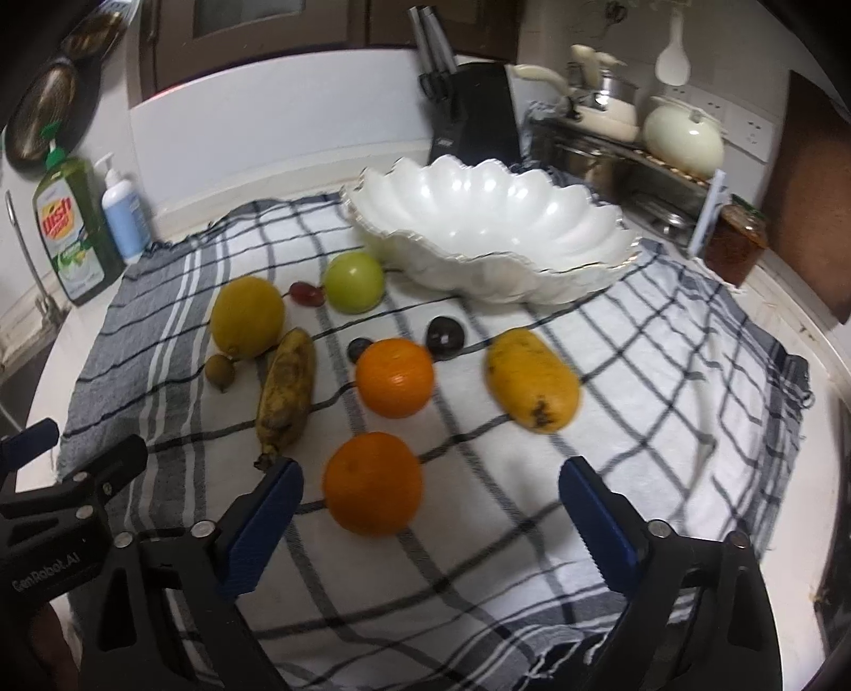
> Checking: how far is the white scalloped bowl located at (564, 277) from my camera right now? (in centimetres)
Roughly 19.4 centimetres from the viewpoint.
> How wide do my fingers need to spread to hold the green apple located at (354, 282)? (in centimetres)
Roughly 4.7 centimetres.
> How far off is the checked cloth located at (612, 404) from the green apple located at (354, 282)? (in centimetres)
My estimate is 20.2 centimetres.
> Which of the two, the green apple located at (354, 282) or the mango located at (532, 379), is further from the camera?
I think the green apple.
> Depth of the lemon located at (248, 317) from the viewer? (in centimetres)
Around 18.6 centimetres.
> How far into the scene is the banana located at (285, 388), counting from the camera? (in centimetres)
17.0 centimetres or so.
